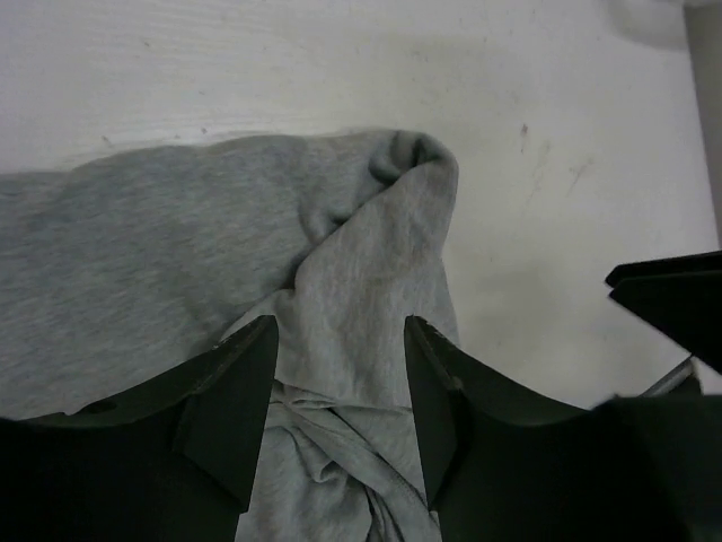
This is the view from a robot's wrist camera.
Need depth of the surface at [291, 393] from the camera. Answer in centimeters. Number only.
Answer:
19.9
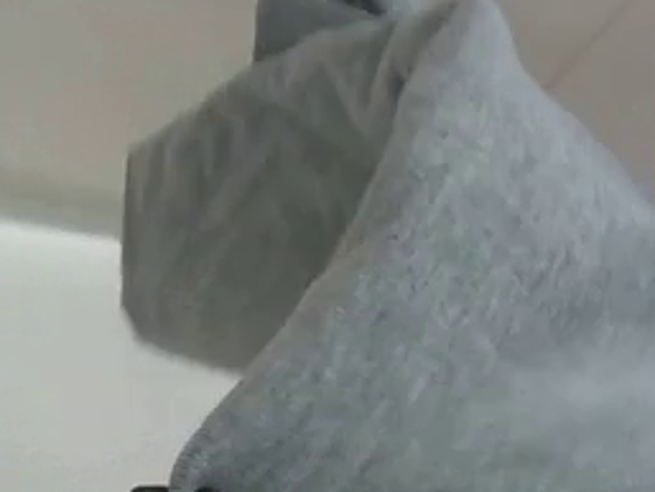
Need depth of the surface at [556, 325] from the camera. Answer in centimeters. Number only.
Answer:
19.8
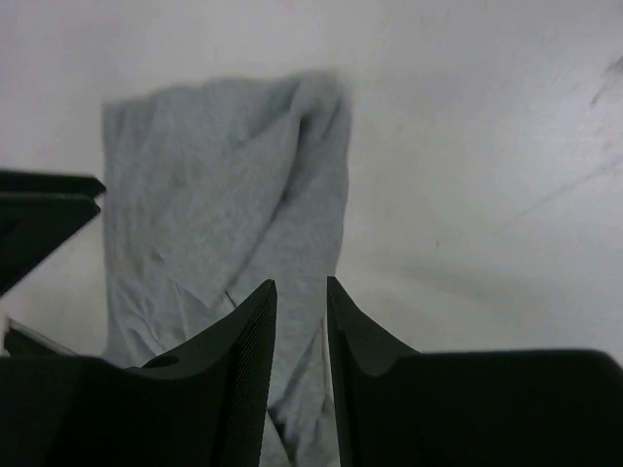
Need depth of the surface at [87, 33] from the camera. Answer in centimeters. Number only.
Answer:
37.9
